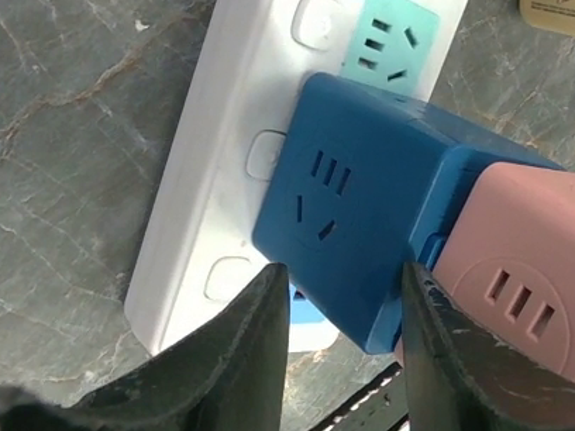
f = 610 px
Looking at point (402, 80) and point (484, 2), the one further back is point (484, 2).
The picture puts point (172, 265) at a depth of 7.5 inches.
Point (258, 33) sits 6.6 inches from the camera.
